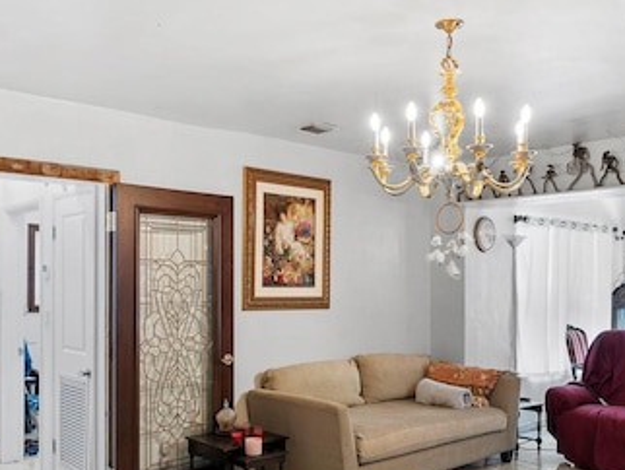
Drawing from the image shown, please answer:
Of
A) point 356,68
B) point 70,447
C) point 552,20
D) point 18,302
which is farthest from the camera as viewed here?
point 18,302

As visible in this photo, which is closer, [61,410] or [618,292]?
[61,410]

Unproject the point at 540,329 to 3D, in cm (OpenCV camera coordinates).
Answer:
(241, 101, 702)

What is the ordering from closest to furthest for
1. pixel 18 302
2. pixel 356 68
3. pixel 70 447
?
pixel 356 68 < pixel 70 447 < pixel 18 302

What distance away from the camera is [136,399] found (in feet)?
13.6

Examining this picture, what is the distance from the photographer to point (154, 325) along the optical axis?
4362mm

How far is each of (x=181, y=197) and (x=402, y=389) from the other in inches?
96.0

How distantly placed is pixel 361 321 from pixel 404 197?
4.23 feet

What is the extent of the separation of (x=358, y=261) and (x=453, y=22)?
10.2ft

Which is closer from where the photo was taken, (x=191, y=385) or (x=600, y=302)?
(x=191, y=385)

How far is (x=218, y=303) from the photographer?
4.64 m

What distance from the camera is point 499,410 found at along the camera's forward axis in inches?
206

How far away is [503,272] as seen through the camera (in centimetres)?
655

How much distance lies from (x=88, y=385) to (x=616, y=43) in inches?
140

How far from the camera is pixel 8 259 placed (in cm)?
580

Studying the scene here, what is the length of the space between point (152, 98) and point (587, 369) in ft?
13.8

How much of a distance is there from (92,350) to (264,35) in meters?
2.30

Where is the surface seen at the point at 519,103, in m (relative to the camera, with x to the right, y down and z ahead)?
(1.28, -0.80, 4.21)

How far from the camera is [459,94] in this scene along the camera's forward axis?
3949mm

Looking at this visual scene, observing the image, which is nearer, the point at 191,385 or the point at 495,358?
the point at 191,385

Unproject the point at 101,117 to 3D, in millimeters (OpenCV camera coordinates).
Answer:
(-1316, -726, 4225)

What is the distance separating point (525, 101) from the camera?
414cm

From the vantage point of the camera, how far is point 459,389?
5169 millimetres
